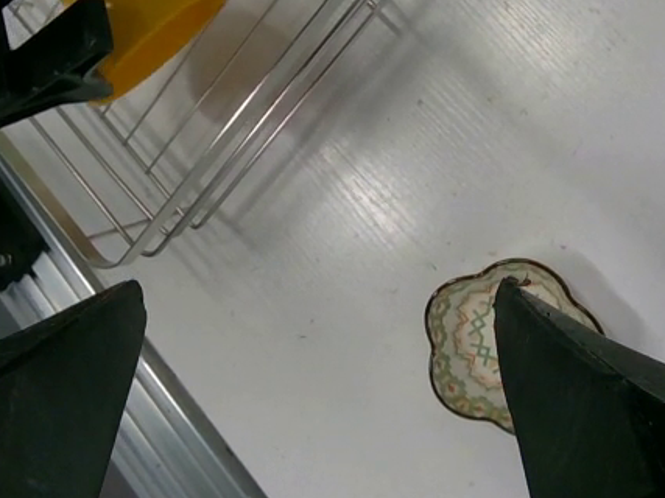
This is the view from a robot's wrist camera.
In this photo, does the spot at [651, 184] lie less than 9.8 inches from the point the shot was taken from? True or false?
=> false
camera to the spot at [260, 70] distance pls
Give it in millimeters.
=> roughly 420 millimeters
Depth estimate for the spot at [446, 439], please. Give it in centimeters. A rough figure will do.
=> roughly 40 centimeters
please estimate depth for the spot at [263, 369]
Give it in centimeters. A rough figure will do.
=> roughly 45 centimeters
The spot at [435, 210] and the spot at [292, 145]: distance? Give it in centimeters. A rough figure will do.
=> roughly 11 centimeters
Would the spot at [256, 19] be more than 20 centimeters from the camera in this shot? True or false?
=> true
